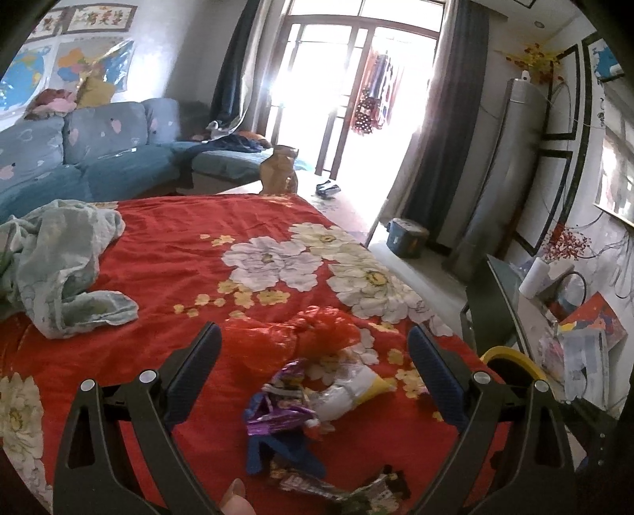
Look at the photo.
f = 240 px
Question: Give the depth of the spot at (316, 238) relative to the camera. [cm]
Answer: 49.8

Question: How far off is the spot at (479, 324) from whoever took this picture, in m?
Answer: 1.001

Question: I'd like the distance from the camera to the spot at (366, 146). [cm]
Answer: 273.4

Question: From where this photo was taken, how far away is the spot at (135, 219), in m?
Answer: 0.405

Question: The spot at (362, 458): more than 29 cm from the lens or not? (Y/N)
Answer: N

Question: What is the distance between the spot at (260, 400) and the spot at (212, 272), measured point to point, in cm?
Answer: 22.1

